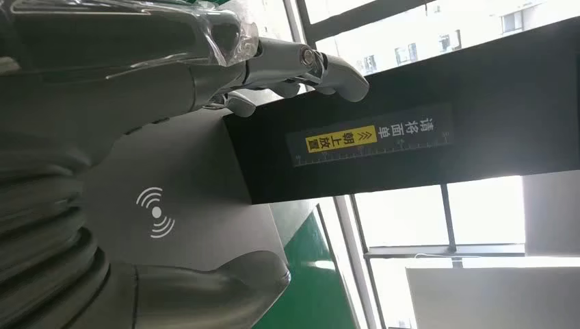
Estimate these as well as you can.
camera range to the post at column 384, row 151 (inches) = 14.5
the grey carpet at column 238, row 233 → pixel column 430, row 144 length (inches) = Grey carpet not found
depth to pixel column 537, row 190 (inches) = 51.5
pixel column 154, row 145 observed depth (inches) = 13.5
